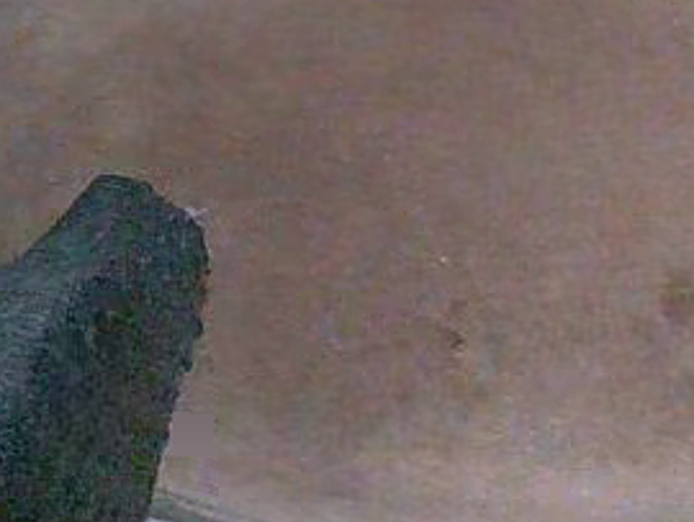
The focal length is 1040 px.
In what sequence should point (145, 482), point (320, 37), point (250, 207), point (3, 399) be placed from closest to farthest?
point (3, 399) → point (145, 482) → point (250, 207) → point (320, 37)

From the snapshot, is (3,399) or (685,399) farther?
(685,399)

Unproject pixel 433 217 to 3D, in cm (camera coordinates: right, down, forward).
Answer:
(3.3, -1.7, 39.5)

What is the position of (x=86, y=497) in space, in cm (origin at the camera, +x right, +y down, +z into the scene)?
(-1.8, 1.7, 7.9)

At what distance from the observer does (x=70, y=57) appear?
0.464m

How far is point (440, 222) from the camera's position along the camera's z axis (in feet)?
1.293

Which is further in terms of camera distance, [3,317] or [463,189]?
[463,189]

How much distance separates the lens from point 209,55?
0.450 metres

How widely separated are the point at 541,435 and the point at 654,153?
0.123 m

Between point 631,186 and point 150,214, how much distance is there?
0.325 metres

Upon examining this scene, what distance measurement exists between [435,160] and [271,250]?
7.2 cm

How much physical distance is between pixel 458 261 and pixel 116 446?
1.015 feet

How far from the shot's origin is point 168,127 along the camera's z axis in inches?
17.00

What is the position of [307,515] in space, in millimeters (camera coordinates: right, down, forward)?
(-13, 90, 385)

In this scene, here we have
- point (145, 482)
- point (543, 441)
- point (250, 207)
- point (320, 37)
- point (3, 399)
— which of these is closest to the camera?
point (3, 399)

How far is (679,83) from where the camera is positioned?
42.3 cm

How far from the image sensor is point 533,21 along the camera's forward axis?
1.454ft

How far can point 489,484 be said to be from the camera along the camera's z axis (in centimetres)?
37.0

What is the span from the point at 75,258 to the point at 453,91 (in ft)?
1.149

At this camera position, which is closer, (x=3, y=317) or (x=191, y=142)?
(x=3, y=317)

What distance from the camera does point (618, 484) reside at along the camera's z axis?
36.7 centimetres

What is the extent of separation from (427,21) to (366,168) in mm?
83

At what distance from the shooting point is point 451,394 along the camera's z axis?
0.374 metres
